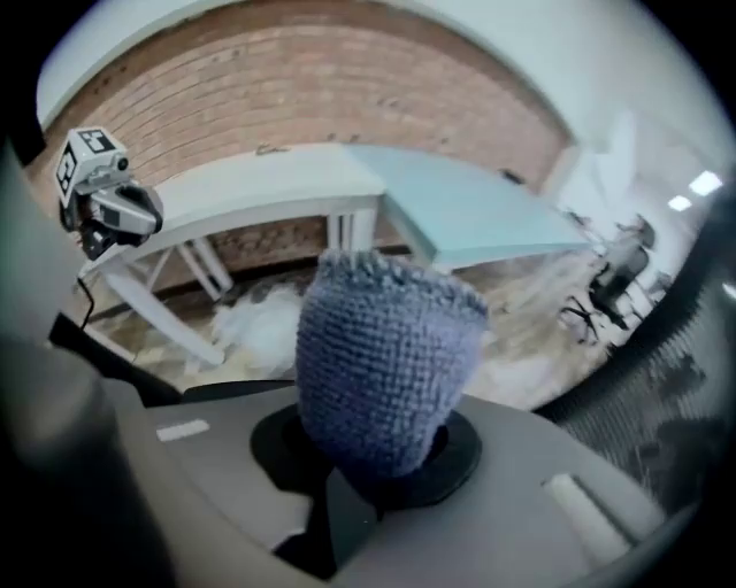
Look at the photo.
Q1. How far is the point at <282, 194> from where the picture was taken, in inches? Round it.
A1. 11

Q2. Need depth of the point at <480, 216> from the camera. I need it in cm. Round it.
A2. 29

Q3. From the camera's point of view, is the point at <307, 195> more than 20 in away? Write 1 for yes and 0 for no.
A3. 0

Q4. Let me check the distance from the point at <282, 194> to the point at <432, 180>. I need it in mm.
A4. 364

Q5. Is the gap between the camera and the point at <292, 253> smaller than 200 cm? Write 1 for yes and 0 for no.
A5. 1

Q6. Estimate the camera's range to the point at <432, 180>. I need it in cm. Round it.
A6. 39

